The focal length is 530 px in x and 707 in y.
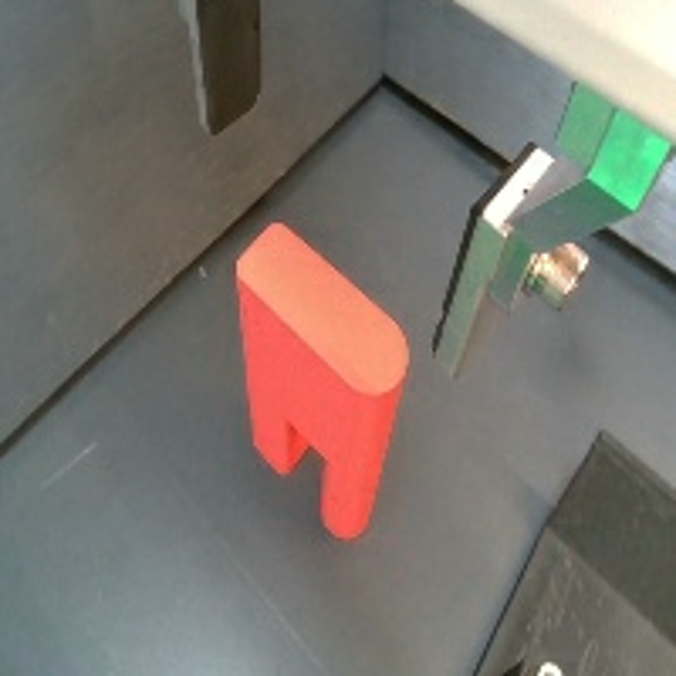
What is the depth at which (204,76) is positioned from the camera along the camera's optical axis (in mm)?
155

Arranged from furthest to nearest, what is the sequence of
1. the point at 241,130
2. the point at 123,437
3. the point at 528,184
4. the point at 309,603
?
the point at 241,130 > the point at 123,437 > the point at 309,603 > the point at 528,184

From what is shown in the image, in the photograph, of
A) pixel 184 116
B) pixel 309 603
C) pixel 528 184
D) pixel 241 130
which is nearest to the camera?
pixel 528 184

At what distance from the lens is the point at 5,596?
22.2 cm

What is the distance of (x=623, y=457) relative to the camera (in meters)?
0.232

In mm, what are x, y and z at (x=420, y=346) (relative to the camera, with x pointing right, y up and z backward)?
(45, -3, -293)

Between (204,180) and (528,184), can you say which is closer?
(528,184)

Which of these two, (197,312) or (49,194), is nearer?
(49,194)

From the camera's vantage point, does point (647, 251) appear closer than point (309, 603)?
No

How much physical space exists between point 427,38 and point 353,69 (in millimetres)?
54

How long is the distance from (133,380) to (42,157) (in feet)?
0.311

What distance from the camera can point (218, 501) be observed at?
0.248 meters

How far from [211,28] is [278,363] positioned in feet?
0.284

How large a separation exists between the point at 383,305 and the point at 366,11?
17.0cm

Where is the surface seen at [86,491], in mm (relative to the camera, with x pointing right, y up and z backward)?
(-120, -55, -245)

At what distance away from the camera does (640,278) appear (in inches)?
12.76

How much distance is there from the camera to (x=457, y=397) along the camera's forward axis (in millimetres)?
281

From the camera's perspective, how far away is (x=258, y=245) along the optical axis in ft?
0.604

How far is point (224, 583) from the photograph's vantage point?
0.764ft

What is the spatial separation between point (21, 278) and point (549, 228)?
0.238 meters

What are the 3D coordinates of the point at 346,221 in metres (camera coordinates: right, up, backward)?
(0.005, 0.055, -0.329)

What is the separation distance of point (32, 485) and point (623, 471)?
267 mm

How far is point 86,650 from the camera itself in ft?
0.711
